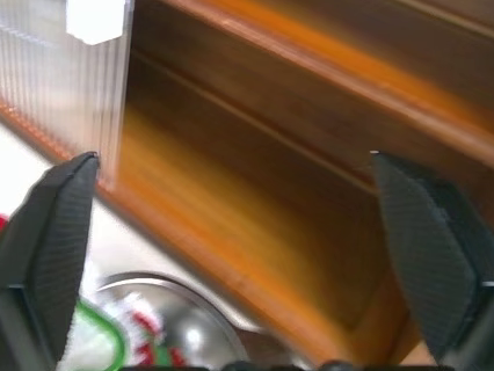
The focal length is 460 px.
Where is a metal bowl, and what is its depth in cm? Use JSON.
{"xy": [195, 327], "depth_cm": 26.1}
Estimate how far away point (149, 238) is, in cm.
30.9
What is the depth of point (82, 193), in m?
0.100
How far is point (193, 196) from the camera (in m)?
0.335
